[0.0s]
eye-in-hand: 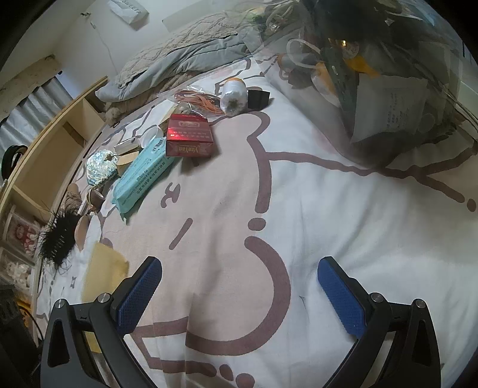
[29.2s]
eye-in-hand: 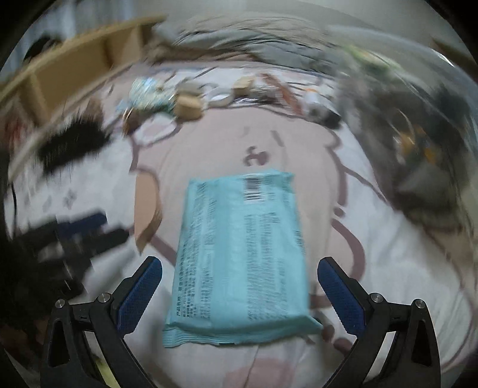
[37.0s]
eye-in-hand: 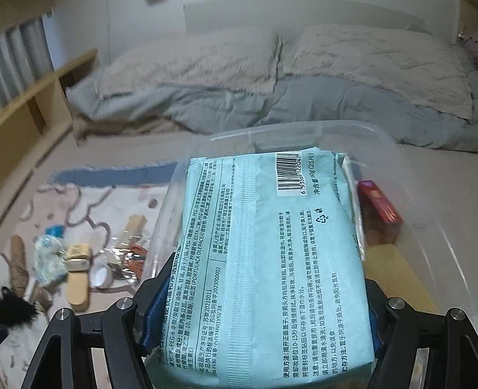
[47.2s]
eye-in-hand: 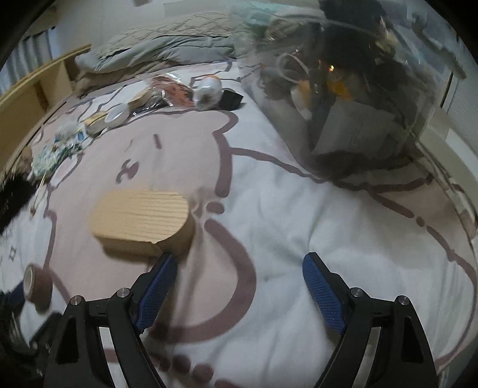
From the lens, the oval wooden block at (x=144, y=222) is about 11.0 cm away.
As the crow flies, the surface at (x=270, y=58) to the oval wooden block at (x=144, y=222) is 20.8 cm.
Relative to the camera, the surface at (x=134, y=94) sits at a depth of 34.7 cm.
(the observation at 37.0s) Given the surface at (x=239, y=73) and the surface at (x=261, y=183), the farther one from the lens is the surface at (x=239, y=73).
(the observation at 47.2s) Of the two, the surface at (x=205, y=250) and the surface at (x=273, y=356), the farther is the surface at (x=205, y=250).
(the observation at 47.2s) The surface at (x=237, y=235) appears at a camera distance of 12.3 cm.
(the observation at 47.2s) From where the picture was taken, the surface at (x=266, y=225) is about 12.7 cm away.
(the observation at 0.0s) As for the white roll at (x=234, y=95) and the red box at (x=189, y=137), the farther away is the white roll.
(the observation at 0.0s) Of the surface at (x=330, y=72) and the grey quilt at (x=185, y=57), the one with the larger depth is the grey quilt at (x=185, y=57).
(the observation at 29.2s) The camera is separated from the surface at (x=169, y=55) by 61.4 cm.
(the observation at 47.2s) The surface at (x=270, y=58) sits 15.6 cm from the camera.
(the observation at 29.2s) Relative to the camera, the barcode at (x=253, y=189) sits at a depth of 14.6 cm.
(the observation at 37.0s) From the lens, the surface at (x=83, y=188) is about 54.9 cm away.
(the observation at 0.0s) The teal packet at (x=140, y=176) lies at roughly 21.4 cm from the camera.
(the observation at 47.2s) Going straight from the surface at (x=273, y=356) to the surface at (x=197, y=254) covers 8.1 cm.
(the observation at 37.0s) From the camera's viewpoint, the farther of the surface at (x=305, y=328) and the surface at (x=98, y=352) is the surface at (x=98, y=352).
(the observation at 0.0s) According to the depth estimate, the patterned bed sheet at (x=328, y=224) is 11.3 cm from the camera.
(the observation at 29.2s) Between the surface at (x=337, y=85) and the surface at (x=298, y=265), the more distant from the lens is the surface at (x=337, y=85).
